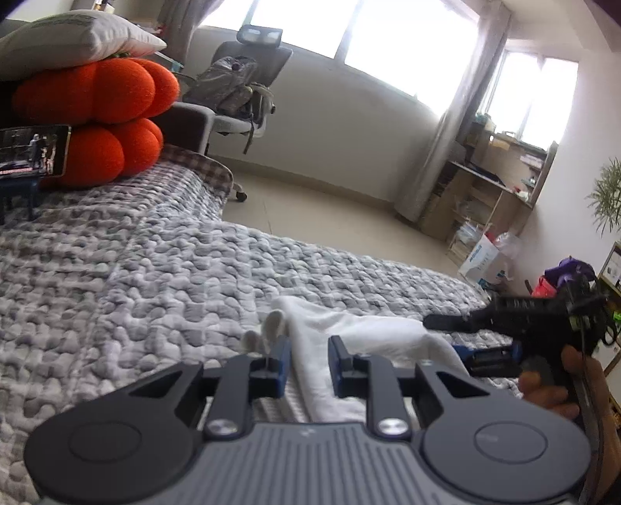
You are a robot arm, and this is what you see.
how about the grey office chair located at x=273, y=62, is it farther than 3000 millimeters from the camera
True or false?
false
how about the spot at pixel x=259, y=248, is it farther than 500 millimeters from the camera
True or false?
false
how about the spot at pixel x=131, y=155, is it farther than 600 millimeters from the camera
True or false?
false
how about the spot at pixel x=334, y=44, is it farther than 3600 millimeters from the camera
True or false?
false
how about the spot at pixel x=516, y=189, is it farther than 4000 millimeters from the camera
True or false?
false
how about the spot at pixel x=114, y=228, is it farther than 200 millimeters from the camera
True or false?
true
